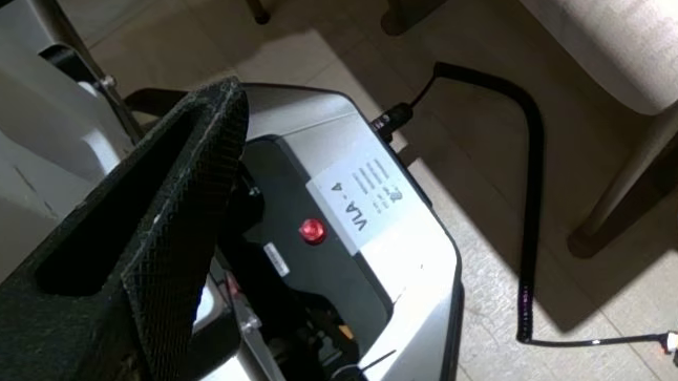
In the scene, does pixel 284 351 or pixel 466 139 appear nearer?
pixel 284 351

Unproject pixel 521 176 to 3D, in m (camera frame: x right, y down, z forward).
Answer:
(0.284, -0.021, 1.015)

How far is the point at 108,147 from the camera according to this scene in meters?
0.45

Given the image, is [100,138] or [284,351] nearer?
[100,138]

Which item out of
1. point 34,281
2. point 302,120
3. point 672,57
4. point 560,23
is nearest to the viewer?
point 34,281

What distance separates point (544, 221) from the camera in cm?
99.5

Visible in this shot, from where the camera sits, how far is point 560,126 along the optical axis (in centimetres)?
102.2

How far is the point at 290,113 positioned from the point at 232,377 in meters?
0.45

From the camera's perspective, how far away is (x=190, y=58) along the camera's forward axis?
1.21 metres

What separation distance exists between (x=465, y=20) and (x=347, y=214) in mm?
485

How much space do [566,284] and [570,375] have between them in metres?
0.12

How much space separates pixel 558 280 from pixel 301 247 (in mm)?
406

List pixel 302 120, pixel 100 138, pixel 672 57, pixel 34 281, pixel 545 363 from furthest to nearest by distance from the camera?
pixel 545 363 → pixel 302 120 → pixel 100 138 → pixel 672 57 → pixel 34 281

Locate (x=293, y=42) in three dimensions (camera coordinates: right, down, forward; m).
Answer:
(-0.073, -0.255, 1.166)

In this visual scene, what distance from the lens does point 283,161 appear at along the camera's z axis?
2.724 ft

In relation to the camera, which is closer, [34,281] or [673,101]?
[34,281]

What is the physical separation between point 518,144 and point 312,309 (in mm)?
439

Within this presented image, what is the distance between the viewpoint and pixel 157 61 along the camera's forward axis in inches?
48.04

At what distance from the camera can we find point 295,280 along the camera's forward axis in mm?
797

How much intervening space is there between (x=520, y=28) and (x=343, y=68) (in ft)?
0.99

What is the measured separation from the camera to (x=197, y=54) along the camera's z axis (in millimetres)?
1205

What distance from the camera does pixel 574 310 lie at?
955mm

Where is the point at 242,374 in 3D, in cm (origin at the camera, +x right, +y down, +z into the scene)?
(-5.4, 10.9, 43.1)
